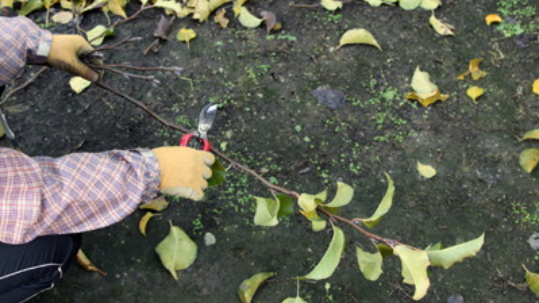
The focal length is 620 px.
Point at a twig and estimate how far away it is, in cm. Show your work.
Pixel: (247, 168)
Edges: (96, 84), (393, 246)
Span in pixels = sqrt((393 - 96)^2 + (246 - 84)^2) = 338 px
Physical span: about 70.6 cm
Depth = focal length * physical span / span in pixels = 620 * 70.6 / 338 = 129.5 cm
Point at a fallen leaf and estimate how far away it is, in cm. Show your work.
Pixel: (177, 250)
Edges: (176, 226), (176, 279)
Span in pixels = 279 - 226 = 53 px
Physical span: about 10.0 cm
Depth = focal length * physical span / span in pixels = 620 * 10.0 / 53 = 117.0 cm
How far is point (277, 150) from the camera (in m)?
1.354
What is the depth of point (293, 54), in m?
1.514
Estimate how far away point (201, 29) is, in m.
1.581
